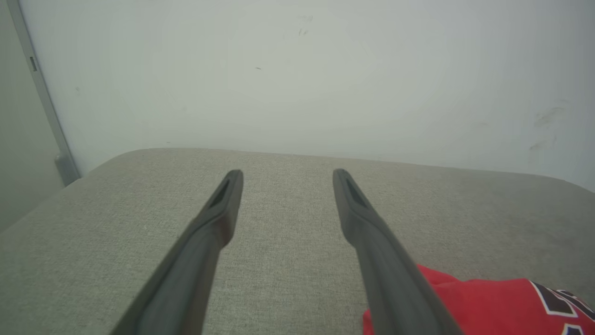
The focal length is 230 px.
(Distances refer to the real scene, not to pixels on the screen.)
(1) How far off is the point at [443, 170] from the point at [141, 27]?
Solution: 78.8 centimetres.
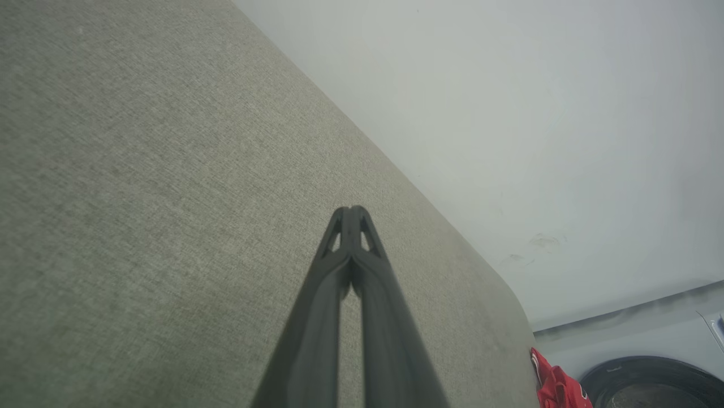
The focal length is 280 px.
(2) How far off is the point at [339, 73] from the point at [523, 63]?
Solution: 36.4 centimetres.
